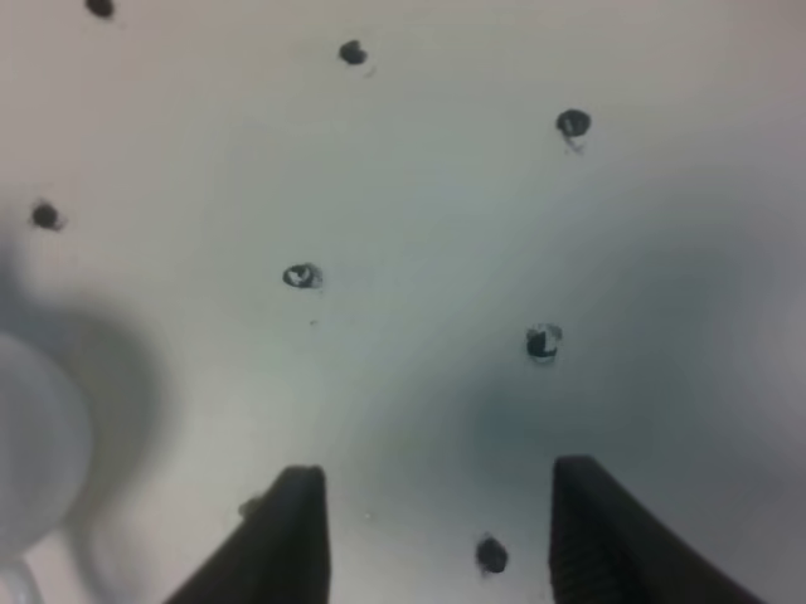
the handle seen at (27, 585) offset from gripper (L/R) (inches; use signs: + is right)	-4.7
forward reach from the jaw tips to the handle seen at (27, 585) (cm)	8.5
